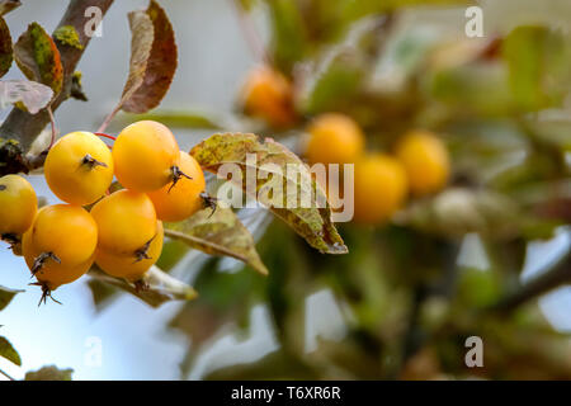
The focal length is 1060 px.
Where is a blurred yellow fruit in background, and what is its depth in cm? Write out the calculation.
Location: (378, 188)
Endpoints: (371, 223), (385, 155)
Size in the image = √((385 − 371)² + (223 − 155)²) = 69 px
True size ≈ 2.7 cm
Depth = focal length × true size / size in the image = 1060 × 2.7 / 69 = 41.5 cm
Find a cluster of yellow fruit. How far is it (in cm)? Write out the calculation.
Location: (380, 168)
Endpoints: (308, 141), (443, 185)
Size in the image = √((443 − 308)² + (185 − 141)²) = 142 px
True size ≈ 5.5 cm
Depth = focal length × true size / size in the image = 1060 × 5.5 / 142 = 41.1 cm
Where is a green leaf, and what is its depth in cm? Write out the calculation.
Location: (275, 178)
Endpoints: (213, 135), (347, 249)
Size in the image = √((347 − 213)² + (249 − 135)²) = 176 px
True size ≈ 4.0 cm
Depth = focal length × true size / size in the image = 1060 × 4.0 / 176 = 24.1 cm
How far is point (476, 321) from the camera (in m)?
0.396
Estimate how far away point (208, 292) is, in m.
0.417
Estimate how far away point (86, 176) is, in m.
0.224
